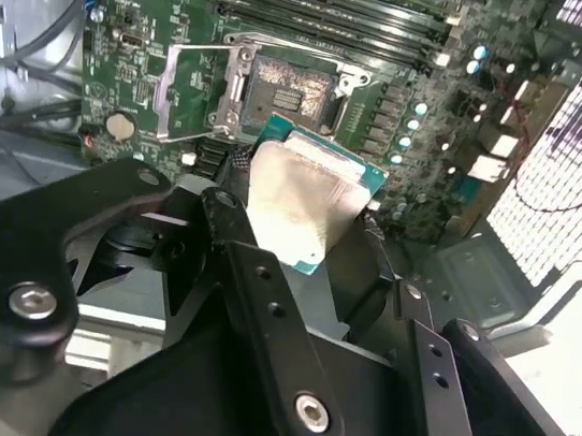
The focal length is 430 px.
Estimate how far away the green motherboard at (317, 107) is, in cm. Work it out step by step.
Actual size: about 30.0 cm
Opposite edges: (83, 107), (499, 107)
Apparent size = 499 - 83 = 416 px
Distance from the camera = focal length * actual size / apparent size = 430 * 30.0 / 416 = 31.0 cm
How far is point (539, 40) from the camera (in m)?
0.276
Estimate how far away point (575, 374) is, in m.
0.249
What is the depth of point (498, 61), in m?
0.285
